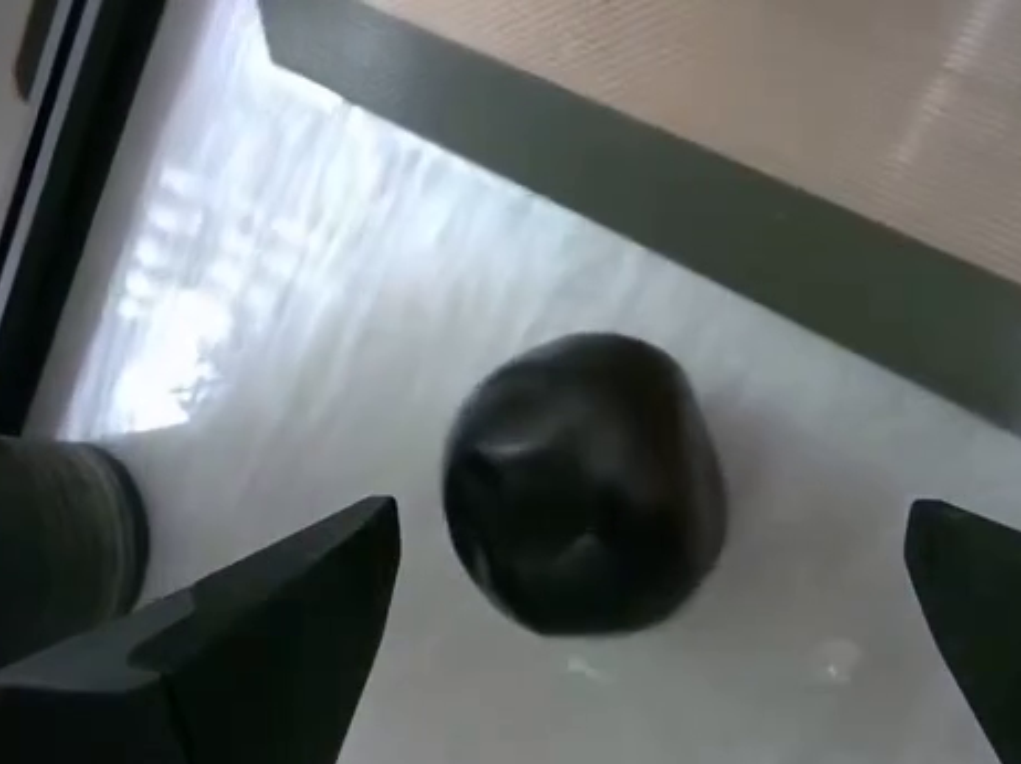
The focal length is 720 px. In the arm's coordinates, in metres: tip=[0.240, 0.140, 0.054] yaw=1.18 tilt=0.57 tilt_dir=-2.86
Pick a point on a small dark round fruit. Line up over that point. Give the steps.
Small dark round fruit: at (588, 480)
Where the gripper would land: (670, 525)
Error right in the picture ≈ -0.013 m
Error up in the picture ≈ 0.007 m
Picture right, in the arm's axes = (cos(yaw), sin(yaw)) = (cos(1.18), sin(1.18)) = (0.381, 0.925)
Picture up, in the arm's axes = (-sin(yaw), cos(yaw)) = (-0.925, 0.381)
Move = error right × picture right + error up × picture up = -0.013 × (0.381, 0.925) + 0.007 × (-0.925, 0.381) = (-0.011, -0.009) m
Target = tip + move = (0.240, 0.140) + (-0.011, -0.009) = (0.229, 0.131) m
Distance to move = √((-0.011)² + (-0.009)²) = 0.014 m
Lined up already (within 0.02 m)? 0.014 < 0.02, so yes
